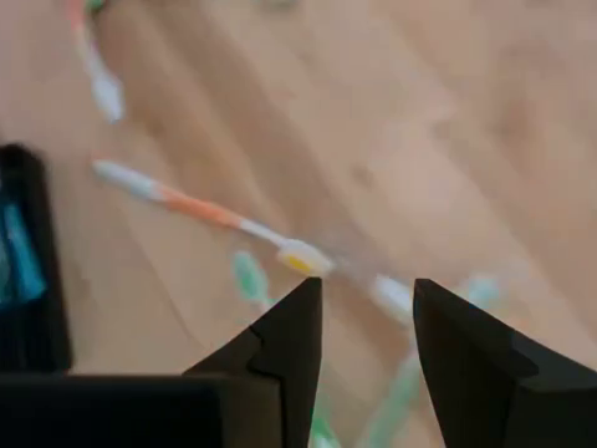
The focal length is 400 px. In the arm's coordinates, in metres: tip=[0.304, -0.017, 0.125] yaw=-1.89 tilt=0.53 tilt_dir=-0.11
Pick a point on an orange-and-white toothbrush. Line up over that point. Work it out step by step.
Orange-and-white toothbrush: pixel (300, 255)
Going straight down, the gripper lands at: (375, 290)
Error right in the picture ~ -0.046 m
Error up in the picture ~ 0.022 m
Picture right, in the arm's axes = (cos(yaw), sin(yaw)) = (cos(-1.89), sin(-1.89)) = (-0.314, -0.949)
Picture up, in the arm's axes = (-sin(yaw), cos(yaw)) = (0.949, -0.314)
Move = error right * picture right + error up * picture up = -0.046 * (-0.314, -0.949) + 0.022 * (0.949, -0.314) = (0.035, 0.037) m
Target = tip + move = (0.304, -0.017) + (0.035, 0.037) = (0.339, 0.020) m
Distance to move = sqrt(0.035**2 + 0.037**2) = 0.051 m
Lined up before moving (within 0.02 m)? 0.051 >= 0.02, so no
